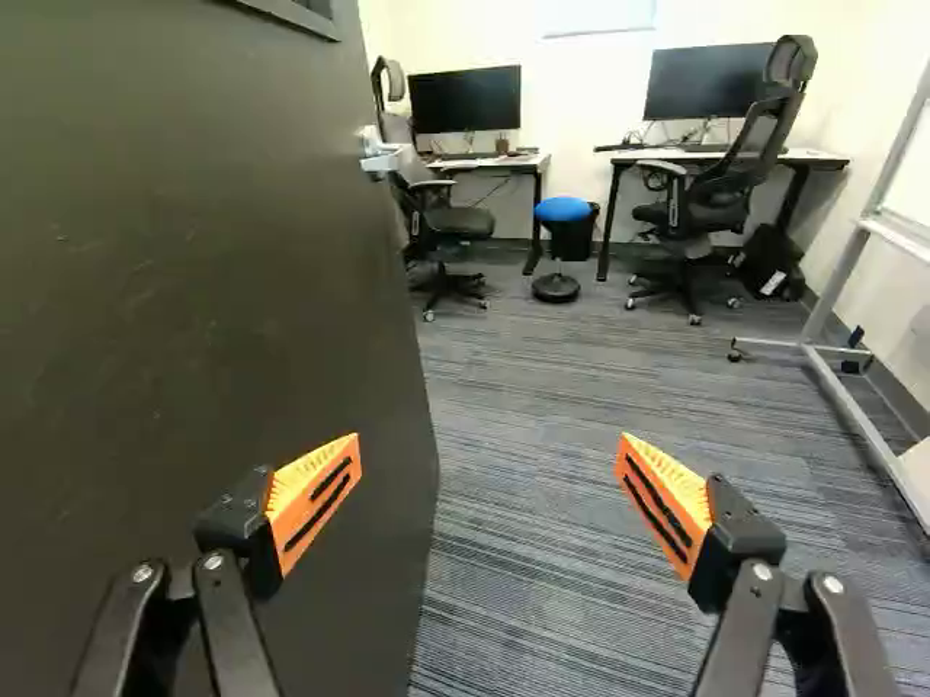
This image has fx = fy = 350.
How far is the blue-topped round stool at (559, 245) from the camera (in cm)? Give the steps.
Real size ~ 60.1 cm
Endpoints: (548, 300), (569, 197)
Size in pixels = sqrt((569 - 548)**2 + (300 - 197)**2) = 105 px
Distance from the camera = focal length * real size / size in pixels = 350 * 60.1 / 105 = 200.3 cm
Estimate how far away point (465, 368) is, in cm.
174.7
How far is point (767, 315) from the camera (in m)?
1.965
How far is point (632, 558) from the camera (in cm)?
97.9
